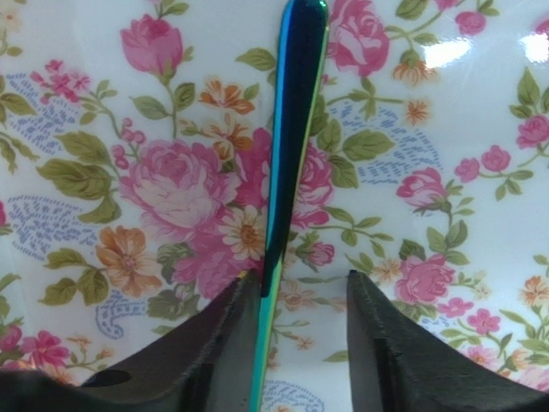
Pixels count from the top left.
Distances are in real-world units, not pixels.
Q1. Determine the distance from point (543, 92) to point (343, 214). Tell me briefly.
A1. The distance of point (543, 92) from point (343, 214) is about 60 mm.

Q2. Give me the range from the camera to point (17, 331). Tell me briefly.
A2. Point (17, 331) appears at a camera distance of 174 mm.

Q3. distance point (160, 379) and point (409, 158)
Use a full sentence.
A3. Measured point to point, point (160, 379) and point (409, 158) are 88 mm apart.

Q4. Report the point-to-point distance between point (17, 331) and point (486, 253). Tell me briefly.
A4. Straight-line distance, point (17, 331) to point (486, 253): 155 mm.

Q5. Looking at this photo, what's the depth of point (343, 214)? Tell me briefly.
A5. The depth of point (343, 214) is 142 mm.

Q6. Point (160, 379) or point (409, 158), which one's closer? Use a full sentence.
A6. In the comparison between point (409, 158) and point (160, 379), the closer to the camera is point (160, 379).

